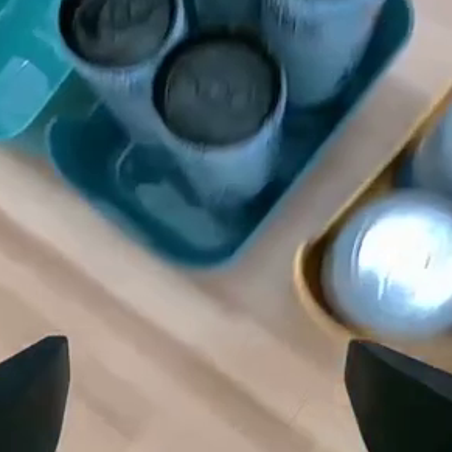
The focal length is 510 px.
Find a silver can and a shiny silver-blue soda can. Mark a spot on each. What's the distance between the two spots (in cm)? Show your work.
Silver can: pixel (406, 257), depth: about 22.0 cm
Shiny silver-blue soda can: pixel (317, 14), depth: about 21.2 cm
Offset in the image plane: about 11.1 cm
Depth offset = 22.0 - 21.2 = 0.8 cm
Total distance = sqrt(offset in the image plane^2 + depth offset^2) = sqrt(11.1^2 + 0.8^2) = 11.1 cm
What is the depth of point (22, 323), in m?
0.385
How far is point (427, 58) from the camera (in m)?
0.345
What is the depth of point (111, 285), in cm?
37.4
